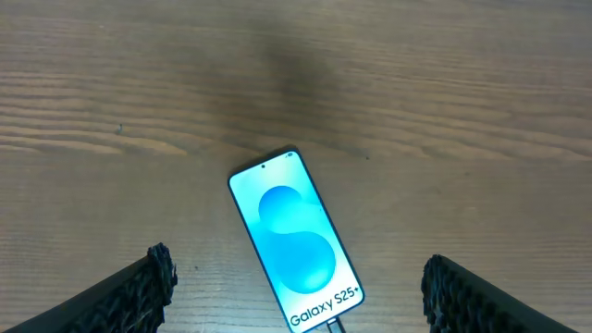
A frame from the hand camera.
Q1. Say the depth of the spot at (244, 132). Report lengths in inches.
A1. It's 11.9 in away.

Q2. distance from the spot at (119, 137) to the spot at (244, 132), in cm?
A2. About 12.0 cm.

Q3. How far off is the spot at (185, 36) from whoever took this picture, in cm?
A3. Approximately 31.7 cm.

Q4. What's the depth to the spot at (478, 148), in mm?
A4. 324 mm.

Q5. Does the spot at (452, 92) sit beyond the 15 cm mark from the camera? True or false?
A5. true

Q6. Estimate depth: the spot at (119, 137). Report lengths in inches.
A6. It's 11.4 in away.

